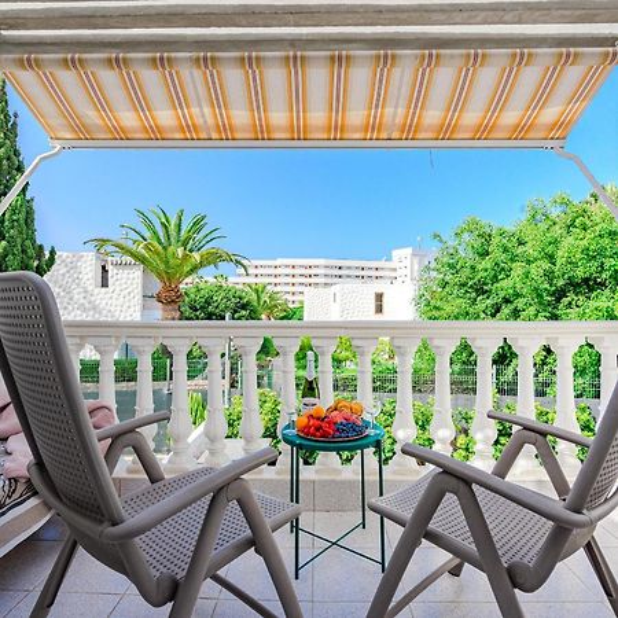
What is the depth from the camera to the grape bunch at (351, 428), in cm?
206.1
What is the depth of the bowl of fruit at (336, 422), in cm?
208.4
